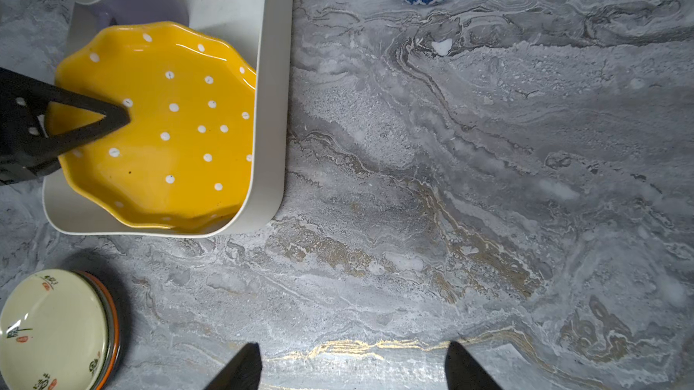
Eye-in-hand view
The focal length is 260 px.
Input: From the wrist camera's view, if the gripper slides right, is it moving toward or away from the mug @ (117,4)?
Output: away from
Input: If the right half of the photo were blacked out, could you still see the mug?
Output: yes
